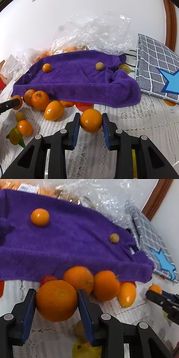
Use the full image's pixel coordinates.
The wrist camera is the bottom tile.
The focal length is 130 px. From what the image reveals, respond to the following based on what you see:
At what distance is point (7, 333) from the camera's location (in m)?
0.057

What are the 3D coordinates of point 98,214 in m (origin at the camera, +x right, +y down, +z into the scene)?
(0.030, -0.151, 0.347)

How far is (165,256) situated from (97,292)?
0.433m

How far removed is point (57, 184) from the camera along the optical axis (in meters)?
0.337

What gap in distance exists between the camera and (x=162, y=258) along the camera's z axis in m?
0.440

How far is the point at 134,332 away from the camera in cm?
7.5

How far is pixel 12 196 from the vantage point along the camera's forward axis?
0.696ft

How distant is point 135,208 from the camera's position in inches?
19.38

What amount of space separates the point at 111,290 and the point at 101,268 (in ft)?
0.124

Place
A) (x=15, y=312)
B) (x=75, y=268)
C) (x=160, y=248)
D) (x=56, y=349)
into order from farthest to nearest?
(x=160, y=248) → (x=75, y=268) → (x=56, y=349) → (x=15, y=312)

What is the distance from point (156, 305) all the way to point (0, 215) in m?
0.358

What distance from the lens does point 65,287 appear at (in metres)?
0.114

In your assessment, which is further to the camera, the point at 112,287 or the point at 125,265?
the point at 125,265

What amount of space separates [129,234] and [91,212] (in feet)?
0.405

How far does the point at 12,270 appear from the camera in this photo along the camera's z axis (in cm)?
12.4

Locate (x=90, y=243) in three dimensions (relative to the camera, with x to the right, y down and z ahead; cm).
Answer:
(0.3, -5.1, 26.9)

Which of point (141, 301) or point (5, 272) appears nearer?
point (5, 272)
